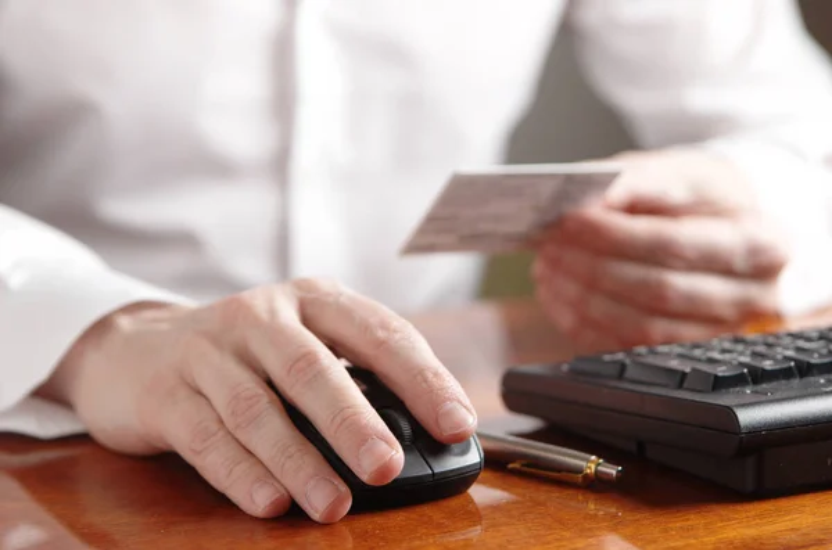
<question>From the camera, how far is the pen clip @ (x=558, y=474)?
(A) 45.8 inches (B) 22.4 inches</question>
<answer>B</answer>
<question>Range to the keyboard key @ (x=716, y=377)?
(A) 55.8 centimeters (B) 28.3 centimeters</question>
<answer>A</answer>
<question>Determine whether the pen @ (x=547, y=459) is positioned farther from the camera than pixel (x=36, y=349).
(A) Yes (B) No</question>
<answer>B</answer>
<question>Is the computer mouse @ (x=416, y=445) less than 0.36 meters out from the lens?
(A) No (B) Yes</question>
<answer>A</answer>
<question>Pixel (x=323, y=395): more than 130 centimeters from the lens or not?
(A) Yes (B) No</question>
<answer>B</answer>
